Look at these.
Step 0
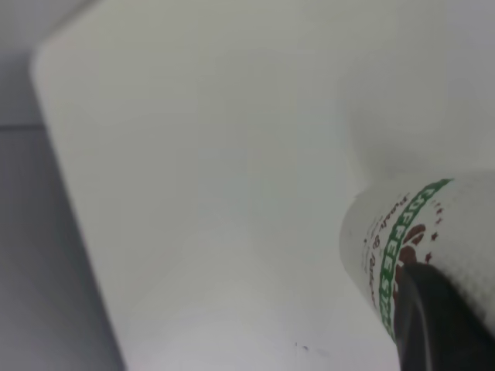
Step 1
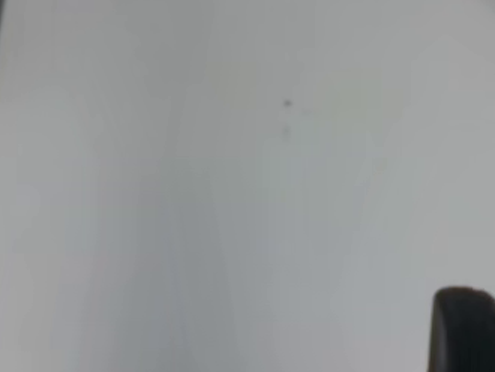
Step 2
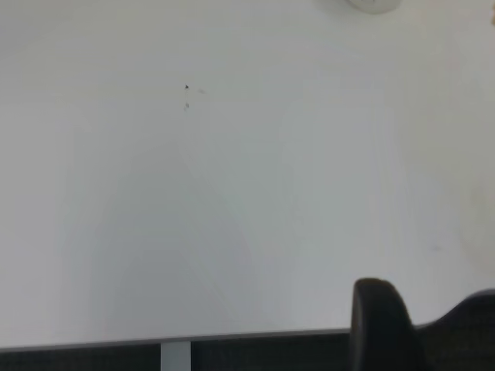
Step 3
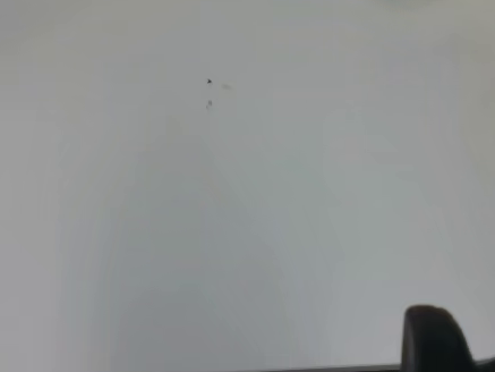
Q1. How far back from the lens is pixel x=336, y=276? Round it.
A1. About 0.48 metres from the camera.

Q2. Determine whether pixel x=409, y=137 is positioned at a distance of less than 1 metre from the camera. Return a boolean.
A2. True

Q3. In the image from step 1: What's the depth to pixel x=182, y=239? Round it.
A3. Somewhere near 0.61 metres.

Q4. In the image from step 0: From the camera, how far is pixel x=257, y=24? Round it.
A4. Maybe 0.39 metres.

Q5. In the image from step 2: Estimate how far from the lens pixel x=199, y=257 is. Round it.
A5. The depth is 0.49 metres.

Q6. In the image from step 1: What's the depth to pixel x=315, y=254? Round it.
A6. That's 0.60 metres.

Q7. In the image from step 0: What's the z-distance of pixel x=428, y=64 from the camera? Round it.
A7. Estimated at 0.33 metres.

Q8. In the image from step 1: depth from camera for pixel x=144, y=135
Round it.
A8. I'd estimate 0.64 metres.

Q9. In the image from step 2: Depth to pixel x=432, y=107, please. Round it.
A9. Maybe 0.55 metres.

